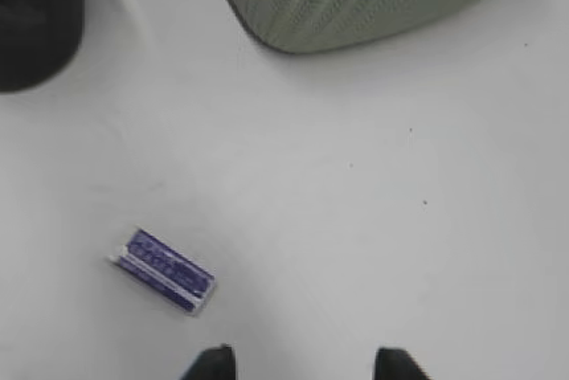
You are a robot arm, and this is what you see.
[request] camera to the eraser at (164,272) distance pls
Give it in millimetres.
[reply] 295
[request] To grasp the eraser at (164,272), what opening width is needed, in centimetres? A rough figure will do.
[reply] 2
